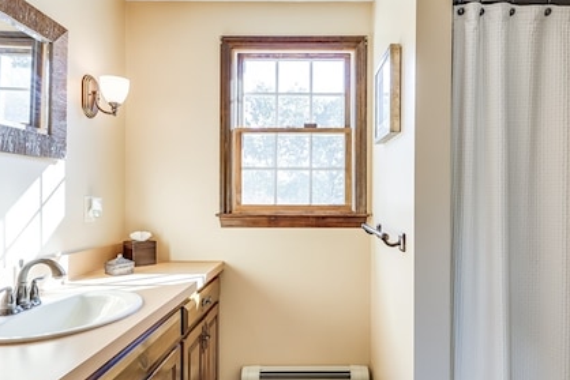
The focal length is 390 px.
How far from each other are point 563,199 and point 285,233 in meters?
1.46

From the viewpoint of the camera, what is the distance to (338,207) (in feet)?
7.82

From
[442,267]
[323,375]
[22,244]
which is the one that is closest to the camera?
[442,267]

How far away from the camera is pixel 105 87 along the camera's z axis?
2.11 meters

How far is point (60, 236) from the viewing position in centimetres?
184

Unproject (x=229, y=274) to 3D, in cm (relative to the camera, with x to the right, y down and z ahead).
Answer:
(-33, 51, 239)

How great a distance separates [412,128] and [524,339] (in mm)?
849

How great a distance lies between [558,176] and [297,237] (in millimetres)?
1412

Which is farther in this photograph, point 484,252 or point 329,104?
point 329,104

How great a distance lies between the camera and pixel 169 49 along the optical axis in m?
2.45

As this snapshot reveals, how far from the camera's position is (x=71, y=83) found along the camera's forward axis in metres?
1.93

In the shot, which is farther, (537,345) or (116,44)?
(116,44)

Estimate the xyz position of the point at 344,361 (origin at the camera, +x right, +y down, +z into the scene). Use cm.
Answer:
(37, 104, 233)

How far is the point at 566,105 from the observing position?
131 cm

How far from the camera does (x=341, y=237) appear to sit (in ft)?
7.72

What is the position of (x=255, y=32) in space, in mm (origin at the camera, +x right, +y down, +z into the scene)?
(-168, -951, 2420)

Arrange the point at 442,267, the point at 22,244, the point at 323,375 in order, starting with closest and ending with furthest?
the point at 442,267 < the point at 22,244 < the point at 323,375

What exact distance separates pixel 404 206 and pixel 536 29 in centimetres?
77

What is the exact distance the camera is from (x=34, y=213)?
1.66 m

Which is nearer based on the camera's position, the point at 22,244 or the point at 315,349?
the point at 22,244

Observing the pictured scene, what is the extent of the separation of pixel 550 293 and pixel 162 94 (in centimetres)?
222

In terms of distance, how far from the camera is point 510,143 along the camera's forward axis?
1344 mm

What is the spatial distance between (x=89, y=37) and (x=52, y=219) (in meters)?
0.95
